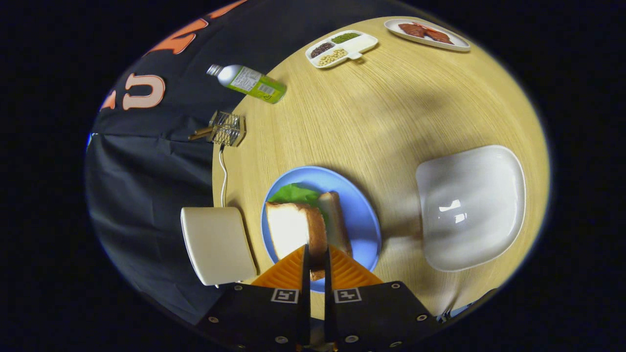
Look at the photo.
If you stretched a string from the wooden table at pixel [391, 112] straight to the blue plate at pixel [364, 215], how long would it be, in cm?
Approximately 15.6 cm.
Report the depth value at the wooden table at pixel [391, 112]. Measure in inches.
Estimated at 7.0 in.
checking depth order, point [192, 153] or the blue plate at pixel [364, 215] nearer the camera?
The blue plate at pixel [364, 215], it seems.
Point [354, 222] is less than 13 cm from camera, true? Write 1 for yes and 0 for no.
0
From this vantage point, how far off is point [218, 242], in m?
I'd estimate 0.283 m.
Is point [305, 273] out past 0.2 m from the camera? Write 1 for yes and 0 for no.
0
